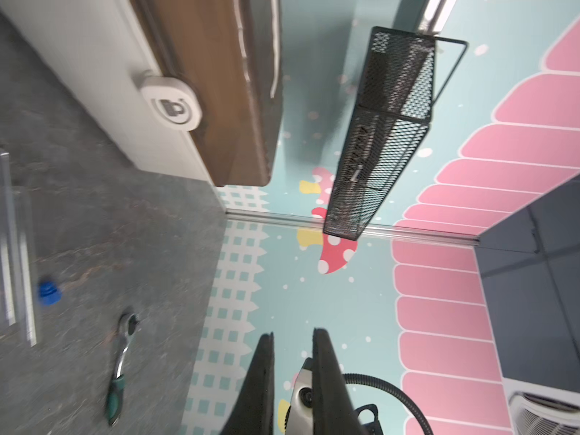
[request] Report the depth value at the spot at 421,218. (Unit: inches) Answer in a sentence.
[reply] The estimated depth of the spot at 421,218 from the camera is 33.2in.
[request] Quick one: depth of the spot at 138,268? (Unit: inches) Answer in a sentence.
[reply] From where the picture was taken, the spot at 138,268 is about 16.5in away.
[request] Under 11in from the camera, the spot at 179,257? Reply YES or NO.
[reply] NO
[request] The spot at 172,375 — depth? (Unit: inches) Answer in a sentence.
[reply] The spot at 172,375 has a depth from the camera of 23.2in.
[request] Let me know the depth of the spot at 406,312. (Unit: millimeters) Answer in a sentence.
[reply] The z-distance from the camera to the spot at 406,312 is 827mm.
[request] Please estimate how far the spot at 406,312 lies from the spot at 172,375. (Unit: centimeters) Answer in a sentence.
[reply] Measured in 3D, the distance from the spot at 406,312 to the spot at 172,375 is 71.7cm.
